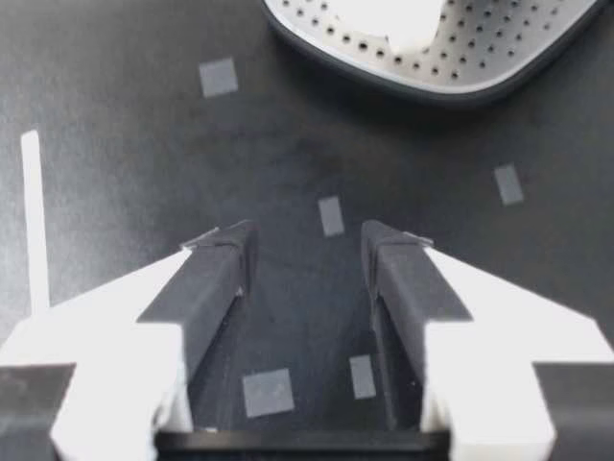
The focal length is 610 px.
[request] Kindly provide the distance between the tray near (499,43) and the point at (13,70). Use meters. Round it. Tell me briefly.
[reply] The tray near (499,43) and the point at (13,70) are 0.26 m apart.
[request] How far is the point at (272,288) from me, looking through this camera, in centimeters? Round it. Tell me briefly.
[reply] The point at (272,288) is at a depth of 30 cm.
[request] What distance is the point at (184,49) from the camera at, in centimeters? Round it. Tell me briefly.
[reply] The point at (184,49) appears at a camera distance of 34 cm.
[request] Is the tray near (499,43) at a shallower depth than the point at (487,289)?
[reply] No
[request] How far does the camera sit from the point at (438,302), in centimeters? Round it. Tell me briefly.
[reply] The distance between the lens and the point at (438,302) is 8 cm.
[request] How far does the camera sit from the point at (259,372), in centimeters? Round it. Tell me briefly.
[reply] The range from the camera to the point at (259,372) is 29 cm.
